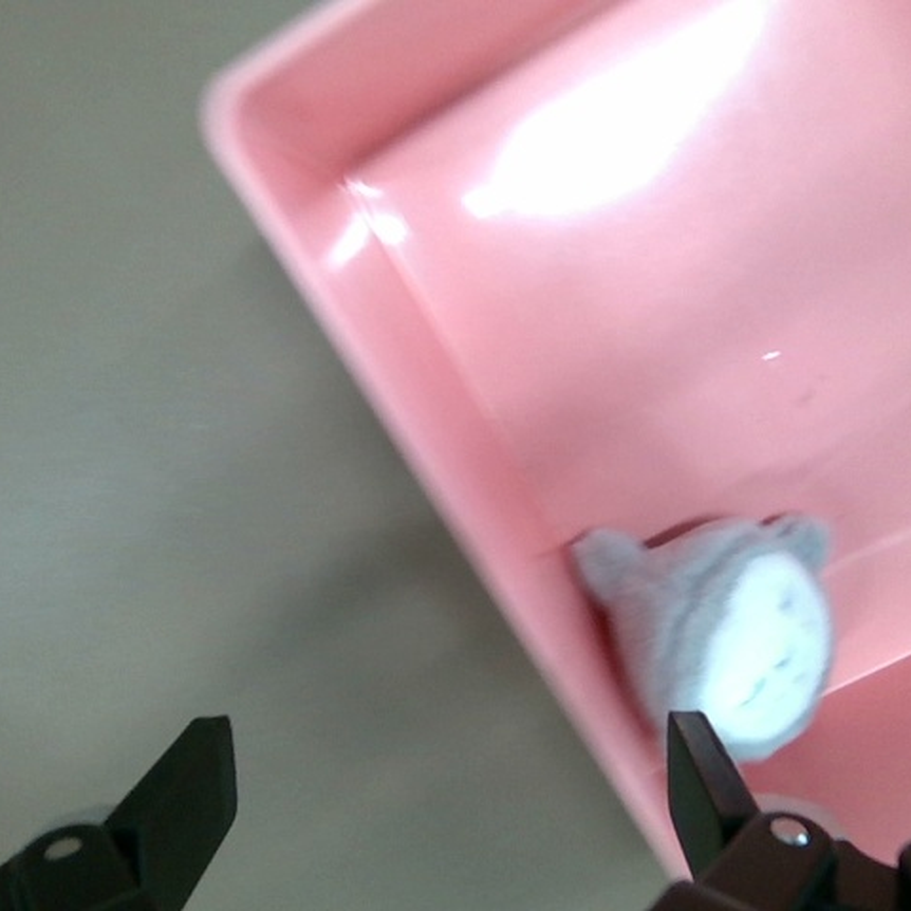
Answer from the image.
Which vertical edge of the picture, right or left, is furthest from the grey plush toy?
Answer:
left
Drag the pink bin seen at x=650, y=264 horizontally toward the nearest side edge of the frame. Which of its sides is at the back, left or right?
Answer:
left
